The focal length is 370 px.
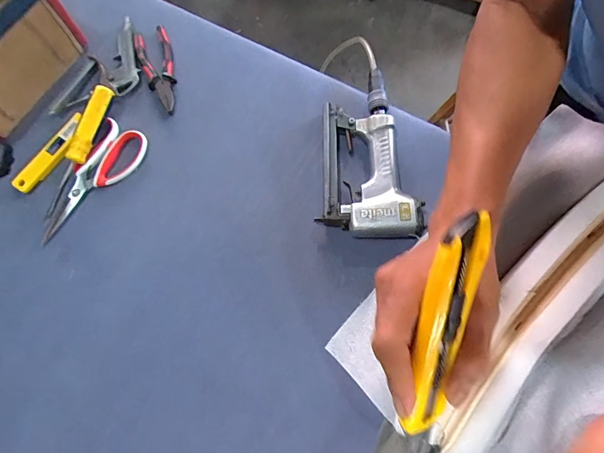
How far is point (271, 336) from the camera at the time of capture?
1.498 ft

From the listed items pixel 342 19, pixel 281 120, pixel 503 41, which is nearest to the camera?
pixel 503 41

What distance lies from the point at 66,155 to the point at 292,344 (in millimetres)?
396

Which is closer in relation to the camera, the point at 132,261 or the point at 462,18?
the point at 132,261

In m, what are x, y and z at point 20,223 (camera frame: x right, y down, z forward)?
(-0.380, -0.004, 0.498)

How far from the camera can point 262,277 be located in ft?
1.584

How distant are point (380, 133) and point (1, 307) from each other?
1.731 feet

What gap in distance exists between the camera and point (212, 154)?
53.0cm

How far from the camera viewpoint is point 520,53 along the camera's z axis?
287mm

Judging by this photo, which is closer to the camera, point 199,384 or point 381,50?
point 199,384

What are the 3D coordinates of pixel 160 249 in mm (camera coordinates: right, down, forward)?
(-188, 30, 490)

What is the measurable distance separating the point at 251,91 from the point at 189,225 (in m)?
0.221

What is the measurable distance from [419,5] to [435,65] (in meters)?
0.273

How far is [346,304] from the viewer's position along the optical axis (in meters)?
0.465

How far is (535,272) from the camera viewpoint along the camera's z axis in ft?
0.913

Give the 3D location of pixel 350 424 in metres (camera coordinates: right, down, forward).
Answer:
(0.056, 0.226, 0.422)

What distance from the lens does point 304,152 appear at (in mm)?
525

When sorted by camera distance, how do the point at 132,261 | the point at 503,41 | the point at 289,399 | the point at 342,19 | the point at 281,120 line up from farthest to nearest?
the point at 342,19 > the point at 281,120 > the point at 132,261 > the point at 289,399 > the point at 503,41

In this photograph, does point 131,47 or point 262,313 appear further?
point 131,47

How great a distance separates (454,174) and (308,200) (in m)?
0.229

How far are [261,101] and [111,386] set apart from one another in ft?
1.407

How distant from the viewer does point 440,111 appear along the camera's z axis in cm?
121.3

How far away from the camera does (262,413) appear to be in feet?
1.417
